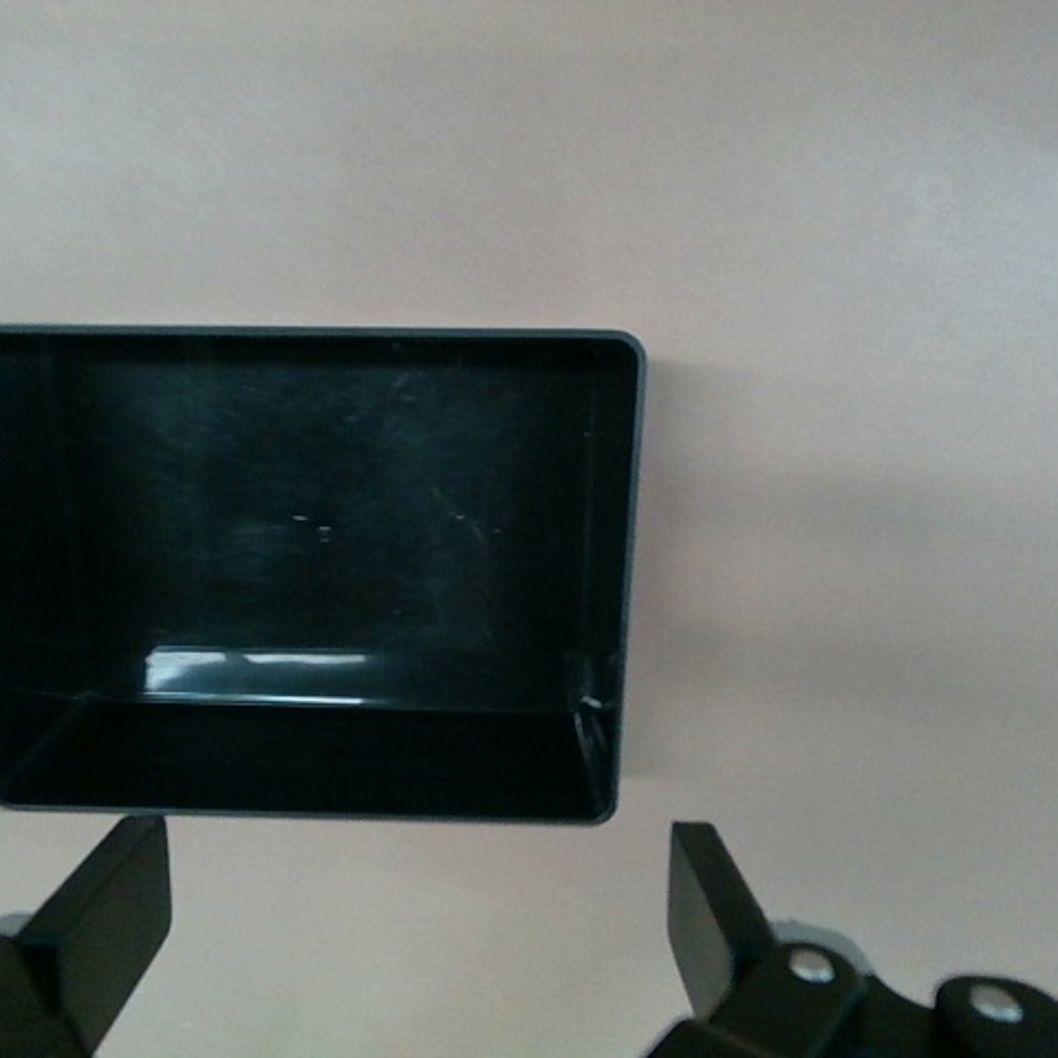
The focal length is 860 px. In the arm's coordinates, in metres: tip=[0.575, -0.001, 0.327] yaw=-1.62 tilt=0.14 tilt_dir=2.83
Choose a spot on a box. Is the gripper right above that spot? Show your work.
Box: pixel (283, 761)
Where the gripper would land: (479, 494)
Offset right in the image ~ -0.106 m
Offset up in the image ~ -0.135 m
Image right, in the arm's axes = (cos(yaw), sin(yaw)) = (cos(-1.62), sin(-1.62)) = (-0.049, -0.999)
Image up, in the arm's axes = (-sin(yaw), cos(yaw)) = (0.999, -0.049)
Move = offset right * image right + offset up * image up = -0.106 * (-0.049, -0.999) + (-0.135) * (0.999, -0.049) = (-0.130, 0.113) m
Target = tip + move = (0.575, -0.001) + (-0.130, 0.113) = (0.445, 0.112) m
Distance to move = sqrt((-0.130)**2 + 0.113**2) = 0.172 m
Lined up (within 0.02 m)? 0.172 >= 0.02, so no
